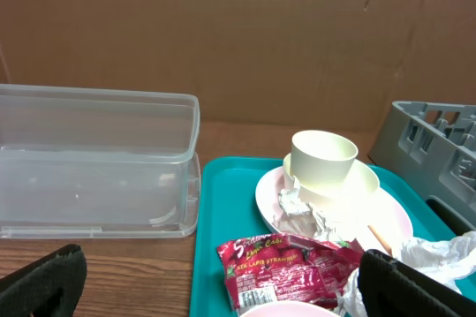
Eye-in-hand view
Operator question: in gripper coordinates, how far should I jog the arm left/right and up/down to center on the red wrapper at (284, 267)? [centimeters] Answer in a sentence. To center the red wrapper at (284, 267) on the tool axis, the gripper moves 5.7 cm to the right and 13.4 cm down.
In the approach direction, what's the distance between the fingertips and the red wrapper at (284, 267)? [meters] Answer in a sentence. The approach depth from the fingertips to the red wrapper at (284, 267) is about 0.123 m.
